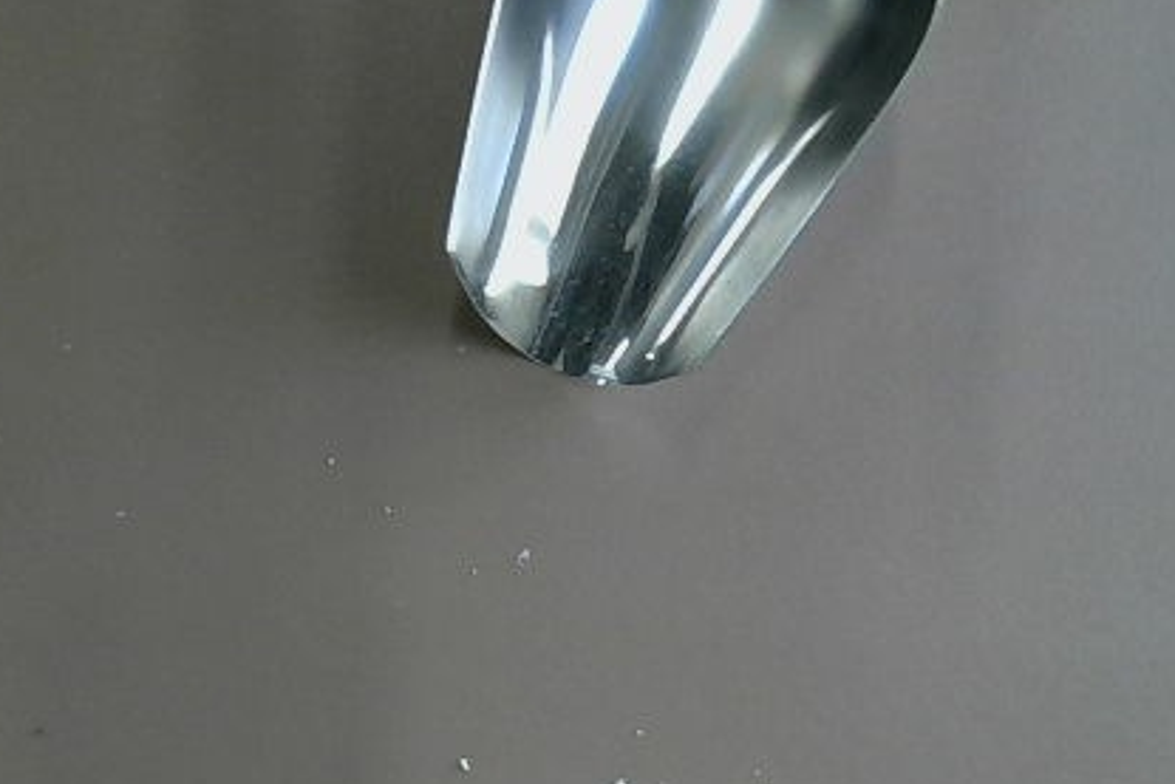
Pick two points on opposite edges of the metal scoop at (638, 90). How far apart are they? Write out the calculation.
Physical size ≈ 9.2 cm
Edges: (479, 57), (870, 139)
Size in the image = √((870 - 479)² + (139 - 57)²) = 400 px
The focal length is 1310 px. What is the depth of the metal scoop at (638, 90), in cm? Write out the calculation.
Depth = focal length × physical size / size in the image = 1310 × 9.2 / 400 = 30.1 cm
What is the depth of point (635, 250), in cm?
31.2
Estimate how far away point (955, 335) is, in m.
0.33
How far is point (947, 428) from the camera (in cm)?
33.3
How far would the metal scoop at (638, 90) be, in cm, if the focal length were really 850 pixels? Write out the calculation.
Depth = focal length × physical size / size in the image = 850 × 9.2 / 400 = 19.5 cm
